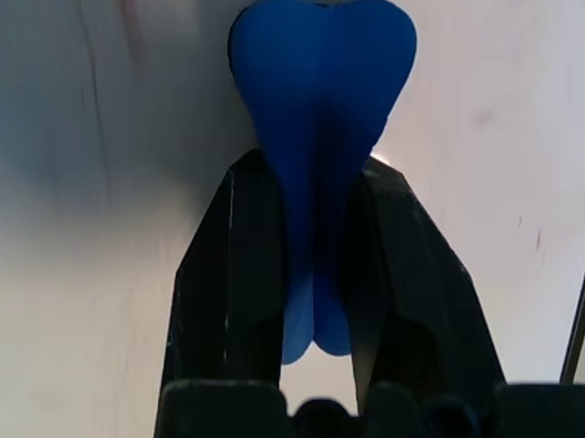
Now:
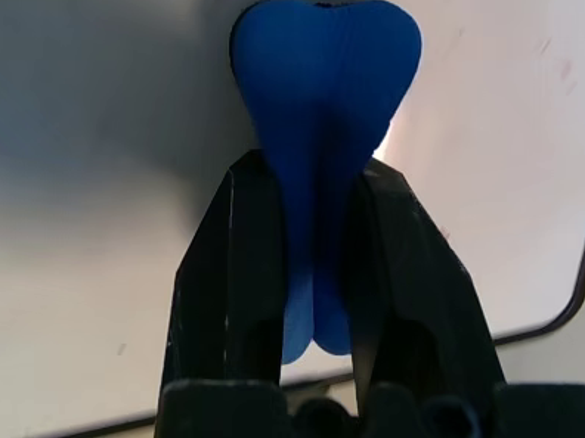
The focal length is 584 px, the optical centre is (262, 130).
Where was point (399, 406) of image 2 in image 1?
on the gripper
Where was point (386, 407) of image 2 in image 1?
on the gripper
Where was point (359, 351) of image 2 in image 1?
on the gripper
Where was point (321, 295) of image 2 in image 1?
on the gripper
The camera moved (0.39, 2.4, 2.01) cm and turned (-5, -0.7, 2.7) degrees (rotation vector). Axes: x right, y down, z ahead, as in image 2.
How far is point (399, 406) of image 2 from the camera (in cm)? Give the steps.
In image 1: it moves with the camera, so can't triangulate
Estimated depth ~ 6.3 cm
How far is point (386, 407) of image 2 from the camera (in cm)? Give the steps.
In image 1: it moves with the camera, so can't triangulate
Estimated depth ~ 6.3 cm
